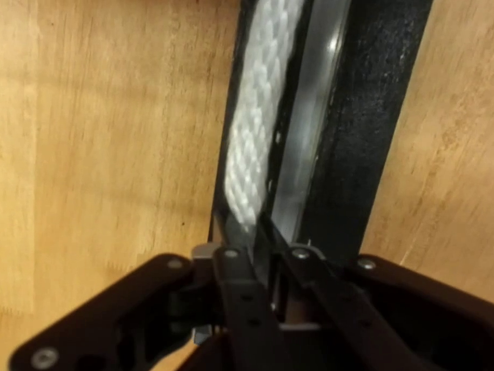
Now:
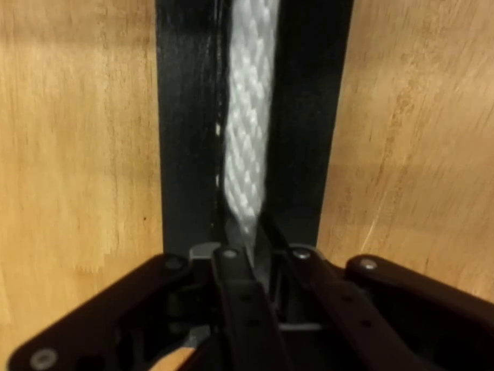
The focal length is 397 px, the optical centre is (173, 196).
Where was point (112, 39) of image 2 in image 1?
[180, 50]
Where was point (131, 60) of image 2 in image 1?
[194, 72]
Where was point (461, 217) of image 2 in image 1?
[493, 258]
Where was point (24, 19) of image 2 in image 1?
[100, 24]
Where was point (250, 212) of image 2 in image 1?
moved
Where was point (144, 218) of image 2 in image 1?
[182, 223]
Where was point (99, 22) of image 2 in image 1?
[170, 34]
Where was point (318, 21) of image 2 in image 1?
[389, 51]
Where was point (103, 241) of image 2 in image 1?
[139, 241]
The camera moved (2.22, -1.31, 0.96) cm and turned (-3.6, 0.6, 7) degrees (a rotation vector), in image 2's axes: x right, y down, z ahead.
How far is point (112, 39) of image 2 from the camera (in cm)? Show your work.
Same point in image 1: (180, 50)
Lens distortion: small
Corrected for the turn = (180, 50) rotated by (3.6, -0.6, -7) degrees = (156, 22)
Disparity in x = 156 - 112 = 44 px
Pixels from centre = 156 - 173 = -17 px
Depth = (focal length × move right - pixels from centre × move ahead) / disparity = (397 × 2.22 - (-17) × 0.96) / 44 = (881.34 - (-16.32)) / 44 = 897.66 / 44 = 20.4 cm
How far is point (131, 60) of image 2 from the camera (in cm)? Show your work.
Same point in image 1: (194, 72)
Lens distortion: small
Corrected for the turn = (194, 72) rotated by (3.6, -0.6, -7) degrees = (173, 43)
Disparity in x = 173 - 131 = 42 px
Pixels from centre = 173 - 173 = 0 px
Depth = (focal length × move right - pixels from centre × move ahead) / disparity = (397 × 2.22 - 0 × 0.96) / 42 = (881.34 - 0) / 42 = 881.34 / 42 = 21.0 cm
